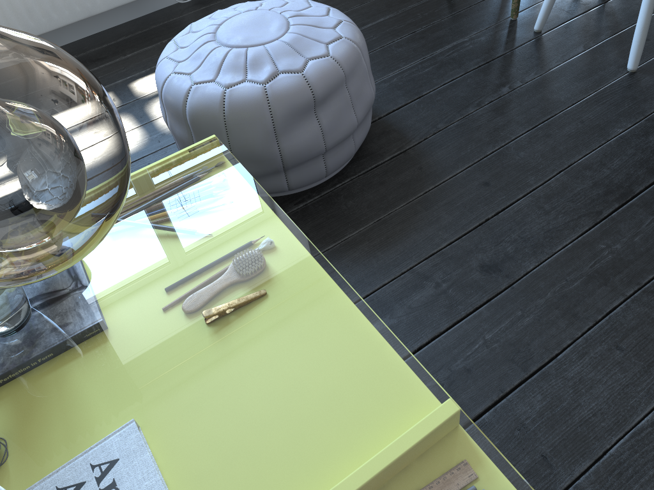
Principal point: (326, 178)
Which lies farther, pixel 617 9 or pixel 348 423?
pixel 348 423

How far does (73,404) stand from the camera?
32.8 feet

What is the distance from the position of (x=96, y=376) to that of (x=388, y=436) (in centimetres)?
533

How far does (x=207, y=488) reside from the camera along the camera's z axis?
31.9 ft

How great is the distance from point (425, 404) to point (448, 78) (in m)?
8.89

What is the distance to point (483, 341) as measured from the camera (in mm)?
1166

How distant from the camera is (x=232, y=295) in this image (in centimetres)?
1060

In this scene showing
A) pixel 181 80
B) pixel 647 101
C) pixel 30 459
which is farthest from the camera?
pixel 30 459

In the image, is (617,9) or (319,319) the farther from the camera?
(319,319)

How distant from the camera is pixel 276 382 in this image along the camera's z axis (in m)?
10.3

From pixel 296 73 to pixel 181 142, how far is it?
0.37m

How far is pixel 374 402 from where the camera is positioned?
9870mm

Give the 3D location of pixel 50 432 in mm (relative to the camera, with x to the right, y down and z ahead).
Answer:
(-4803, 4425, 9778)

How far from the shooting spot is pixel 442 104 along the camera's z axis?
1.79 metres

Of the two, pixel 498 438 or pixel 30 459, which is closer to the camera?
pixel 498 438

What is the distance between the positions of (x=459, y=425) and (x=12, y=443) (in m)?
7.58

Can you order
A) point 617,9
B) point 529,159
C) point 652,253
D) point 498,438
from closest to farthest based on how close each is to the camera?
point 498,438 < point 652,253 < point 529,159 < point 617,9

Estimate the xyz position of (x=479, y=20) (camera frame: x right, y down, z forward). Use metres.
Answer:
(0.58, -0.61, 2.16)

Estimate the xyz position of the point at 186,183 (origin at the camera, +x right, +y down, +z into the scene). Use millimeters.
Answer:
(-2636, 102, 10574)

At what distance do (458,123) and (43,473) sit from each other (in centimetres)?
1073

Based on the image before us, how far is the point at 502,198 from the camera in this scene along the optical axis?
1.46 meters

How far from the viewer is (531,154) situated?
1.56 metres

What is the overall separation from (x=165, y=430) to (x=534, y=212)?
10.3 meters
